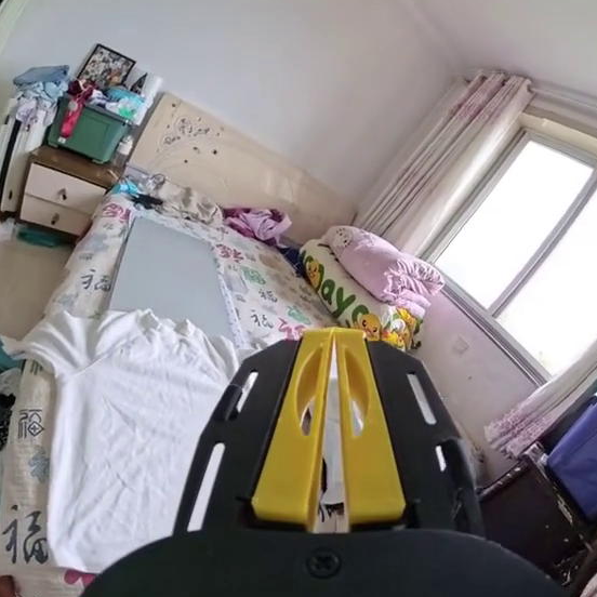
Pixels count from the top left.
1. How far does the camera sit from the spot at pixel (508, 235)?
About 2.109 m
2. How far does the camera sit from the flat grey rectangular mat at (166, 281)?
About 1.294 m
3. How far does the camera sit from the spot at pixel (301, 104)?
About 2.346 m
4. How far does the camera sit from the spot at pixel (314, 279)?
About 2.254 m
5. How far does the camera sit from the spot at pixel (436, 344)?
About 2.063 m
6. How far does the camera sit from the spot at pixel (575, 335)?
About 1.509 m
